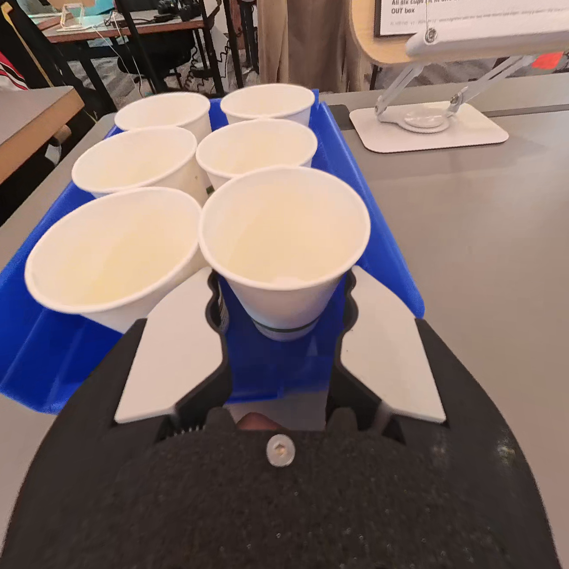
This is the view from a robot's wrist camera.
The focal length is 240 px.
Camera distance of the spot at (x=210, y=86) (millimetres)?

2251 mm.

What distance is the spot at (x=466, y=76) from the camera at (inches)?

98.8 in.

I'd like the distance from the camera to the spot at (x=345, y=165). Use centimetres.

18.6 cm.

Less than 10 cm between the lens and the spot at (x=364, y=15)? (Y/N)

N.

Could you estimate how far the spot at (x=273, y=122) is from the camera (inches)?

7.6 in.

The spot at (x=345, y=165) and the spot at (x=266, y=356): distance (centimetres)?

16.3 cm.

